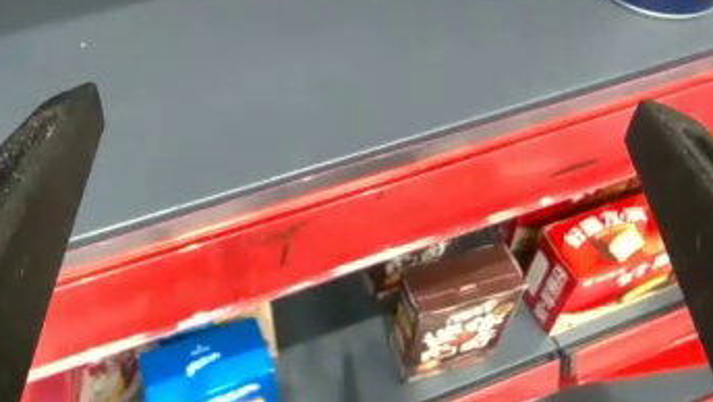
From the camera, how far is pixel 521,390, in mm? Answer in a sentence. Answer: The camera sees pixel 521,390 at a depth of 683 mm.
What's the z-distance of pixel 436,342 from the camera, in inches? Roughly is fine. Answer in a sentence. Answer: The distance from the camera to pixel 436,342 is 23 in.
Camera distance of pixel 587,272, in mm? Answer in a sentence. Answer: Pixel 587,272 sits 611 mm from the camera.
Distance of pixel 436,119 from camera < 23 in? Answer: Yes
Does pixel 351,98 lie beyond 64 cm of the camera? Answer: No
